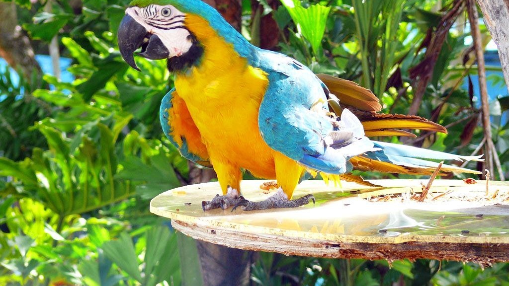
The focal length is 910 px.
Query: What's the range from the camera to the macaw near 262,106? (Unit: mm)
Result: Roughly 1685 mm
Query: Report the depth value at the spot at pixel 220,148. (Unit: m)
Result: Roughly 1.773 m
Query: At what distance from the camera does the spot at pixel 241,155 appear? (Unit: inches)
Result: Roughly 69.5 in
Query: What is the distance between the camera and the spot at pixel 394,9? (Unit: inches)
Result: Roughly 91.6 in
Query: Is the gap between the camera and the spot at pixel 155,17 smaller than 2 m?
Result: Yes
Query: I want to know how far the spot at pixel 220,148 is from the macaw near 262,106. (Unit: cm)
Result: Roughly 15.0 cm
